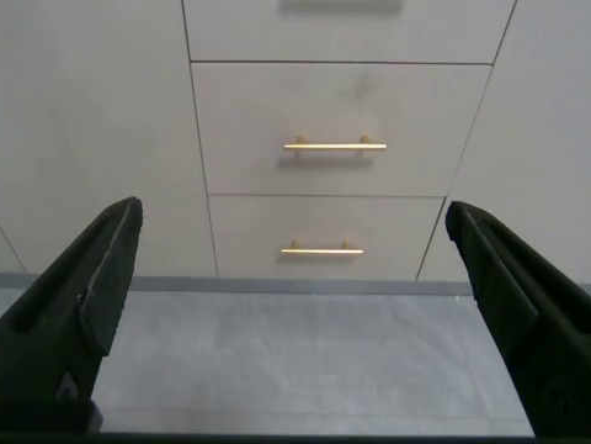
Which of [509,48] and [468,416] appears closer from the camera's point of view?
[509,48]

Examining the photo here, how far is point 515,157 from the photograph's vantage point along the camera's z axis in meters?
0.638

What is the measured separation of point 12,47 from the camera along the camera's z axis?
0.508m

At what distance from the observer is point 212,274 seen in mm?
830

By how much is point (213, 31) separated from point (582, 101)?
506 mm

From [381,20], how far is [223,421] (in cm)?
68.6

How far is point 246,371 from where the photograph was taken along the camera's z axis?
788 mm

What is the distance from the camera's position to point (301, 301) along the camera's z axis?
35.96 inches

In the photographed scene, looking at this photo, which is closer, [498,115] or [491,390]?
[498,115]

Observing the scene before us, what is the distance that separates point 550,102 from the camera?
1.893 feet

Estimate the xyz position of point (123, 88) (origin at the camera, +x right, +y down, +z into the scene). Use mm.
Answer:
(-242, -188, 551)

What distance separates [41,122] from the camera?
23.00 inches

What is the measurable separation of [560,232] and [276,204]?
51.0 cm

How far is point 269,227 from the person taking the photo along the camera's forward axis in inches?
29.07

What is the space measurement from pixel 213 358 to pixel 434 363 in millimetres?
440

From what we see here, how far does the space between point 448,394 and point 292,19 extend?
0.703 meters

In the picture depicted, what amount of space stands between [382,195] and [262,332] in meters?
0.387

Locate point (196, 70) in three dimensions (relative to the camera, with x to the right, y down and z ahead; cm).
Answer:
(-13.4, -20.4, 53.7)

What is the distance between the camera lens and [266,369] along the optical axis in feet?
2.609

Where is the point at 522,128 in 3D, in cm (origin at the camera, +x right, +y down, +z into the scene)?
(32.7, -13.4, 60.4)
